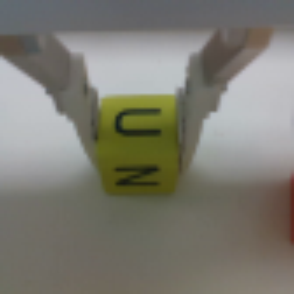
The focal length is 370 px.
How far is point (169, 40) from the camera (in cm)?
24.6
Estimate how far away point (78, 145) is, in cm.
19.5
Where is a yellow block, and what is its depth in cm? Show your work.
Pixel: (138, 145)
Edge pixels: (99, 145), (176, 145)
Size in the image = 176 − 99 = 77 px
Real size ≈ 3.4 cm
Depth = focal length × real size / size in the image = 370 × 3.4 / 77 = 16.3 cm
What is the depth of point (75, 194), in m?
0.177
